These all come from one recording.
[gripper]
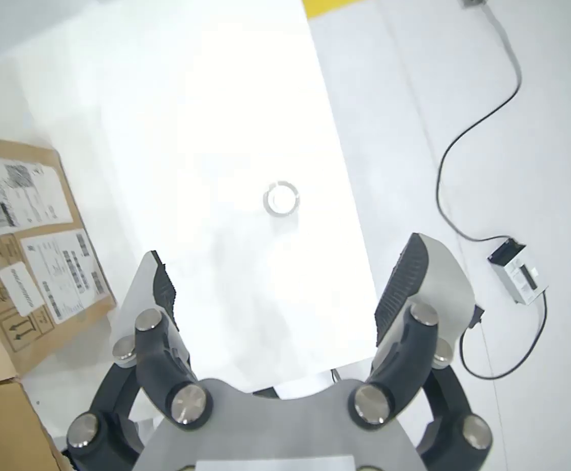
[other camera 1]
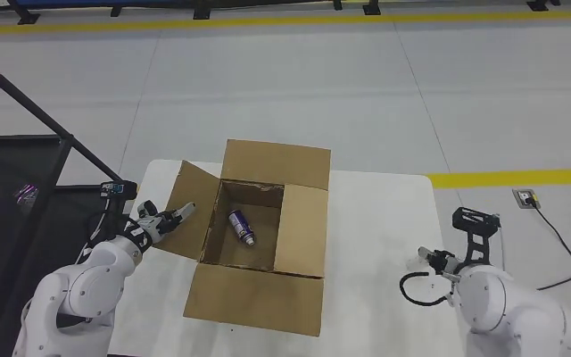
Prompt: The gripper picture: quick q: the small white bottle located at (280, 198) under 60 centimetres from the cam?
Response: Yep.

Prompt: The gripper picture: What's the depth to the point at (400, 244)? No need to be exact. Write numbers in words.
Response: Ninety-seven centimetres.

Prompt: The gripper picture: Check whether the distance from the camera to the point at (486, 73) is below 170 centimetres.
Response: Yep.

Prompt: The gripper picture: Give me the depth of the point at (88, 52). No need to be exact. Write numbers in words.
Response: Thirty centimetres.

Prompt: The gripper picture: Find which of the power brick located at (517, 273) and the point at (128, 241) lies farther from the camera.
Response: The power brick located at (517, 273).

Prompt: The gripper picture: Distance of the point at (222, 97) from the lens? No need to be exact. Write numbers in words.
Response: Thirty-two centimetres.

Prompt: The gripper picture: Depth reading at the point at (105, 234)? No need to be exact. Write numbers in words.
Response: Thirty-five centimetres.

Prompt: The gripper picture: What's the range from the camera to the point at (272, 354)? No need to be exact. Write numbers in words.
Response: Thirty-eight centimetres.

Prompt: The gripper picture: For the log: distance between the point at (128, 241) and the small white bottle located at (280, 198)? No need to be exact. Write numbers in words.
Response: Twenty-two centimetres.

